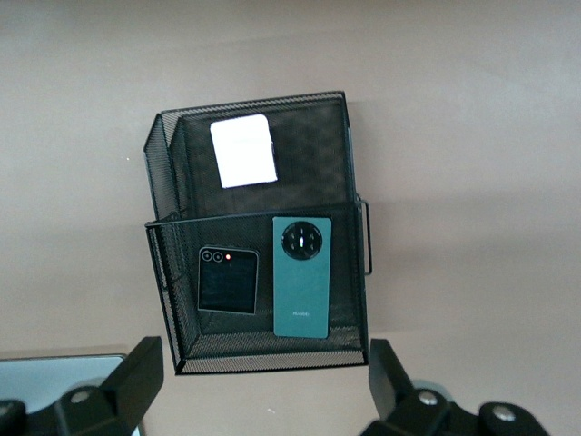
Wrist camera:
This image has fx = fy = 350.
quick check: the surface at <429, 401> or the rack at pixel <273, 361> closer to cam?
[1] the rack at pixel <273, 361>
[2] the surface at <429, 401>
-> [2]
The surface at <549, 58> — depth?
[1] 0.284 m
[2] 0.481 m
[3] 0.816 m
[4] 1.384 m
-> [2]
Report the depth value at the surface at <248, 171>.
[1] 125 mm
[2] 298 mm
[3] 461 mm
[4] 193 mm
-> [3]
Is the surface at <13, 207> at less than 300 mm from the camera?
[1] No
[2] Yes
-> [1]
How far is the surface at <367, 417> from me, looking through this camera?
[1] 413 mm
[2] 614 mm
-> [2]
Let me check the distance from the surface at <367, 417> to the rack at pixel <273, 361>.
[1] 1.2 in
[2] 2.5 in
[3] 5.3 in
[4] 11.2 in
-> [4]
